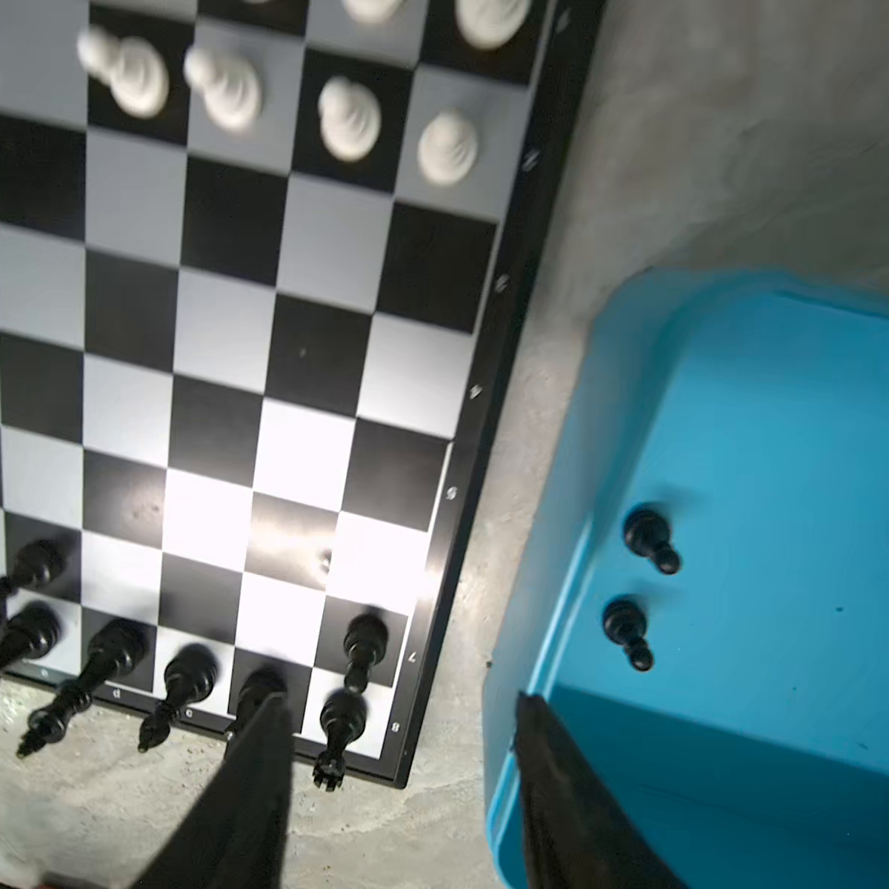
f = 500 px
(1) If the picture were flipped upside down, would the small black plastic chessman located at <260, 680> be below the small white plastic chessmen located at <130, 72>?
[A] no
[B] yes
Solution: [A] no
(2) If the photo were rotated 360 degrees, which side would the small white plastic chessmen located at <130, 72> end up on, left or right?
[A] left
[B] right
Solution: [A] left
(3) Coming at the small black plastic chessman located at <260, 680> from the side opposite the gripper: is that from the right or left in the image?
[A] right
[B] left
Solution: [B] left
